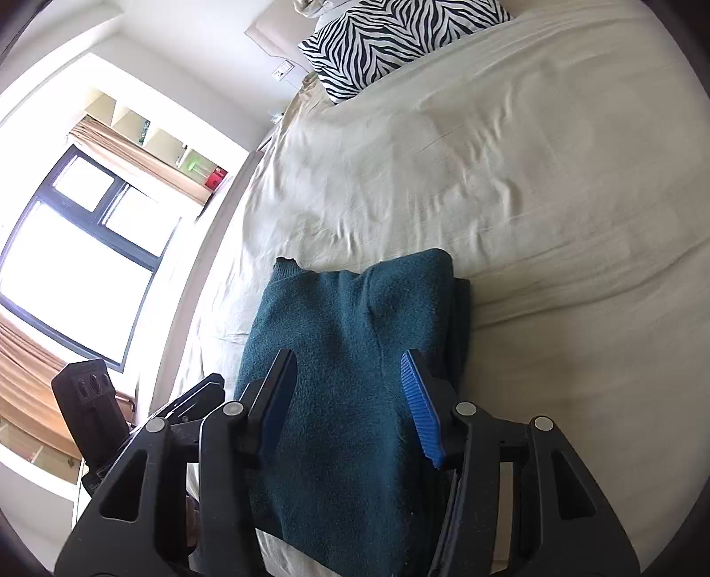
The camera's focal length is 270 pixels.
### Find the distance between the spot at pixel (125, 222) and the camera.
About 2039 mm.

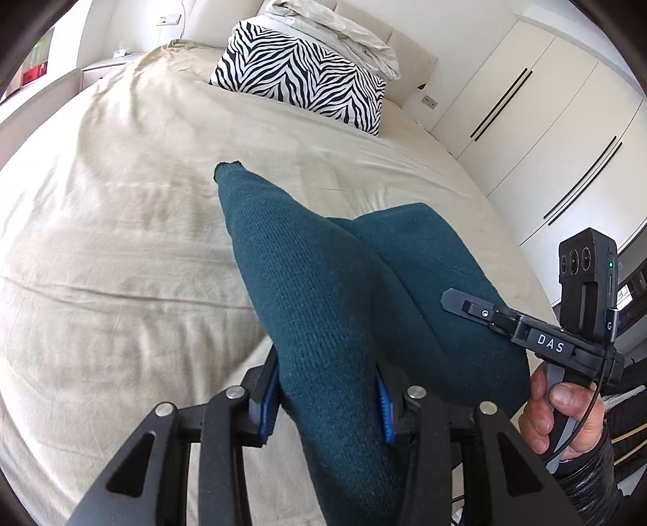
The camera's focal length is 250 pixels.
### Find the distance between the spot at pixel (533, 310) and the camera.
About 620 mm.

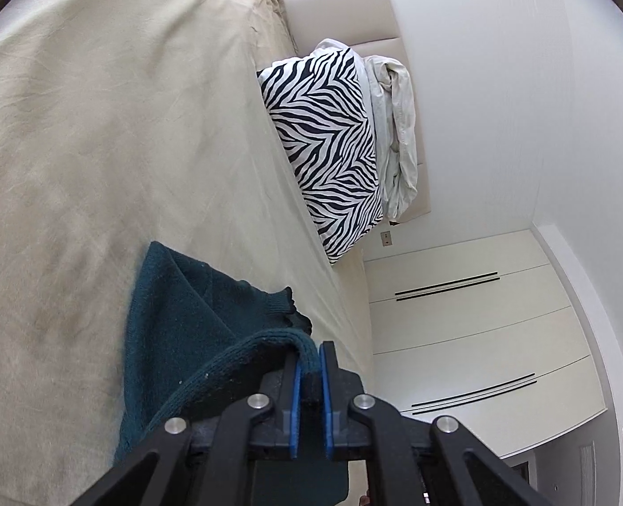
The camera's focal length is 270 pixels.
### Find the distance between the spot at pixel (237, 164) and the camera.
About 356 mm.

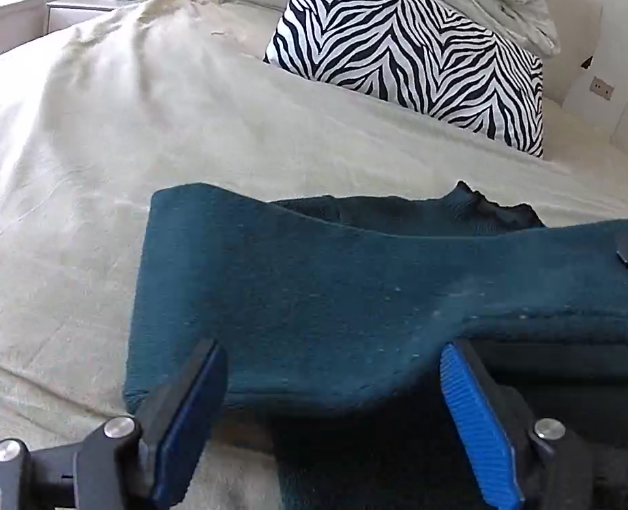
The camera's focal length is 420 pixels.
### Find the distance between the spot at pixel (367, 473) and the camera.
About 176 mm.

